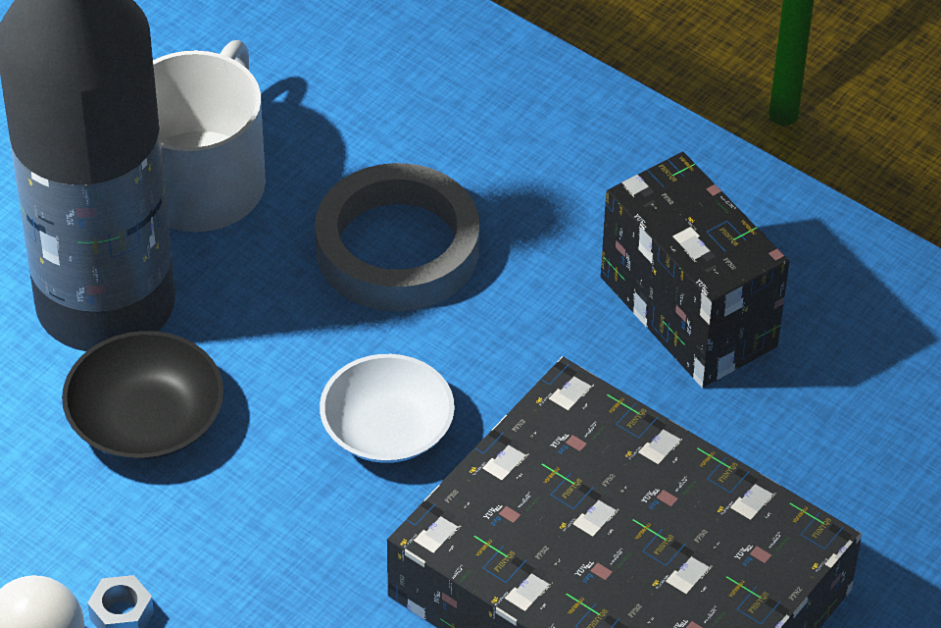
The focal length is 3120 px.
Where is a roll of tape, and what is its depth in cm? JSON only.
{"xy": [404, 282], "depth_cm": 194.1}
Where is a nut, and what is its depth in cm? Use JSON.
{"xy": [118, 594], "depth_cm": 180.9}
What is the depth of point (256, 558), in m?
1.836
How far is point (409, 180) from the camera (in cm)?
199.6
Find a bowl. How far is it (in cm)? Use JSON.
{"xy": [386, 407], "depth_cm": 190.3}
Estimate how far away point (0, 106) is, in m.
2.066
